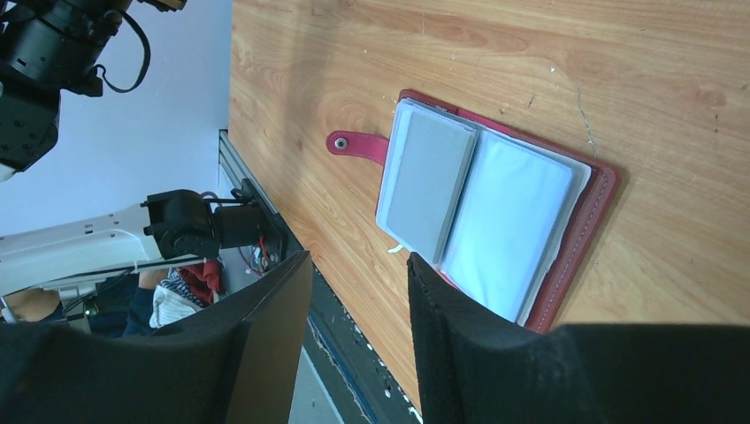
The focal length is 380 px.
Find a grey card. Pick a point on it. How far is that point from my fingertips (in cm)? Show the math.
Where the fingertips would meet: at (356, 260), depth ≈ 14.9 cm
Grey card: at (429, 181), depth ≈ 23.9 cm
Forward = object depth - fingertip depth = 23.9 - 14.9 = 9.0 cm
Right of the fingertips ≈ 4.2 cm
Down from the fingertips ≈ -3.7 cm
Distance = √(forward² + right² + down²) = √(9.0² + 4.2² + (-3.7)²) = 10.6 cm
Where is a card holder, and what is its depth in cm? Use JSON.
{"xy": [578, 234], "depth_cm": 17.0}
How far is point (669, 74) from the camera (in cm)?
14.2
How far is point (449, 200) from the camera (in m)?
0.23
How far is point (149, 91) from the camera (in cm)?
68.0
